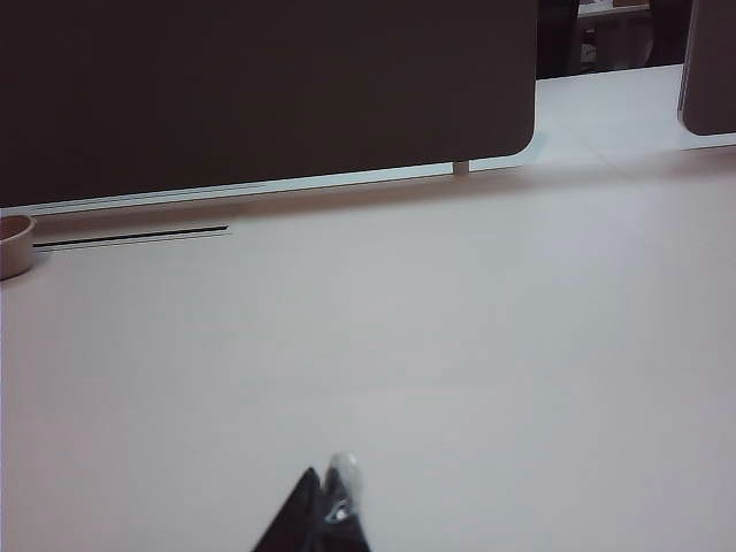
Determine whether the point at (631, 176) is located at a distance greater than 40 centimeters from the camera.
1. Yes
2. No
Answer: 1
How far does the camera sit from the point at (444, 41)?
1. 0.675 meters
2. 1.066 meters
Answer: 1
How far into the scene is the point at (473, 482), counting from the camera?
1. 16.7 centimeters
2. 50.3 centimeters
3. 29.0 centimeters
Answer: 3
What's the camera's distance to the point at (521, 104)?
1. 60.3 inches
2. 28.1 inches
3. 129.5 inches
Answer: 2
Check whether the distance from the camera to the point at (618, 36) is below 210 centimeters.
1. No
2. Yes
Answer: 1
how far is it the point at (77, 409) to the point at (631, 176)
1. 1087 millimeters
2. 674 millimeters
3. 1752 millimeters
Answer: 2
